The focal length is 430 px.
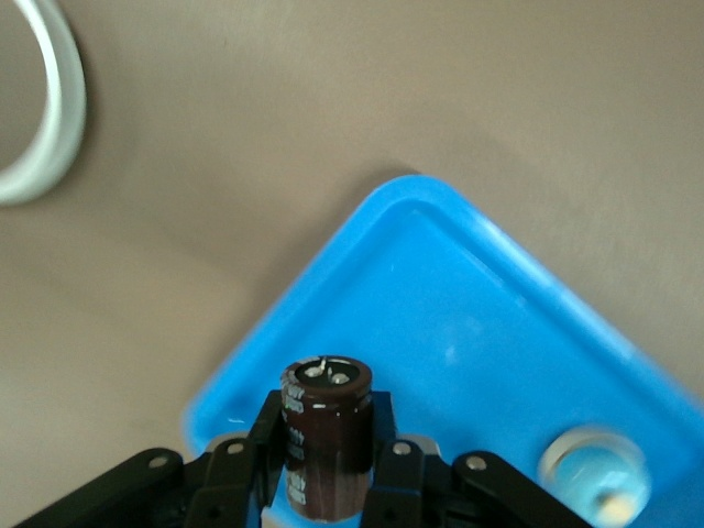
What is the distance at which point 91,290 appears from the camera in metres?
0.320

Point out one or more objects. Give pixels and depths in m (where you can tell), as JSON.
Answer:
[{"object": "white curved plastic ring", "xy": [44, 98]}, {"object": "dark brown cylindrical capacitor", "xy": [325, 440], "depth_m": 0.127}]

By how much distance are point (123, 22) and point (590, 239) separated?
1.091ft

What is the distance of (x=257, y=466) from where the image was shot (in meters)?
0.113

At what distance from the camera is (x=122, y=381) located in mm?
338

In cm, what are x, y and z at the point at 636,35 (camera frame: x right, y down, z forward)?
(16.4, -13.6, 24.7)

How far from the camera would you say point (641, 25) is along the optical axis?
24.5 centimetres

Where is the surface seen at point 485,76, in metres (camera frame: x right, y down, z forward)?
(0.080, -0.118, 0.259)

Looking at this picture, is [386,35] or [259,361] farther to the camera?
[259,361]

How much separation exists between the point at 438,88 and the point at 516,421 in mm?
239

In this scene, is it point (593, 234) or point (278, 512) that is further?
point (278, 512)

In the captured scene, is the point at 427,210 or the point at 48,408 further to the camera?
the point at 48,408

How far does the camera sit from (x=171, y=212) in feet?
0.982

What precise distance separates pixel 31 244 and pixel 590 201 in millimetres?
396

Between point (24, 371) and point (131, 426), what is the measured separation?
9.7cm

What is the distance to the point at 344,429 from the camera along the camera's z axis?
12.7 centimetres

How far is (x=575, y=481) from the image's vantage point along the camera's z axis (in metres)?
0.286

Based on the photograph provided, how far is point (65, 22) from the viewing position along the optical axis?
275 mm
